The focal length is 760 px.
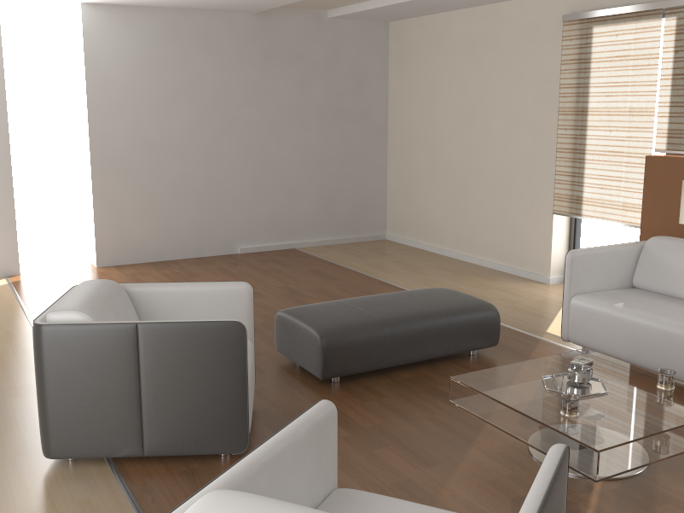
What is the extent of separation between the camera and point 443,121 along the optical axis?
791 cm

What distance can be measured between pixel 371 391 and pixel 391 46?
5.43 metres

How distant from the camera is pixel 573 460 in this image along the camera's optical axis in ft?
9.67

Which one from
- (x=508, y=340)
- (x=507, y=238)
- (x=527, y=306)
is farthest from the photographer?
(x=507, y=238)

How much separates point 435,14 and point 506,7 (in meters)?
1.09

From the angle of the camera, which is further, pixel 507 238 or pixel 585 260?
pixel 507 238

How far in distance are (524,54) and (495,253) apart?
6.22 ft

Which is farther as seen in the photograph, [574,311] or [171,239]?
[171,239]

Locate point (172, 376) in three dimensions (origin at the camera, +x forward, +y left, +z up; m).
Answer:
(3.25, 0.73, -0.52)

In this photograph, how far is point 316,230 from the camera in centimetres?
861

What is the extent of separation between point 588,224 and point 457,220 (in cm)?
155

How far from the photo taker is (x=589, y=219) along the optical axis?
629 cm

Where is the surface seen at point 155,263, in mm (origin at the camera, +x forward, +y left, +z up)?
(7665, 1892, -69)

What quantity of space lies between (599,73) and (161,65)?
4.10m

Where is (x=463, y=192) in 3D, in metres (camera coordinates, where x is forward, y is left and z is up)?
(7.73, -1.24, 0.65)

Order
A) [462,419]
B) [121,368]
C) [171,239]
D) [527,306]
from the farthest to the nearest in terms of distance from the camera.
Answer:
[171,239]
[527,306]
[462,419]
[121,368]

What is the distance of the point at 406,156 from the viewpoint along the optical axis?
337 inches

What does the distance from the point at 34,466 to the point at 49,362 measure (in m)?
0.51

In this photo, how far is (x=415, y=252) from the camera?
8266 mm

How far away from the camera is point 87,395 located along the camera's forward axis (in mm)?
3241

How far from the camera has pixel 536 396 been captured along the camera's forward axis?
3357 millimetres

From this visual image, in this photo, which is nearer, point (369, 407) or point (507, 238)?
point (369, 407)

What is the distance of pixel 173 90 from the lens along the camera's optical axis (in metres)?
7.53
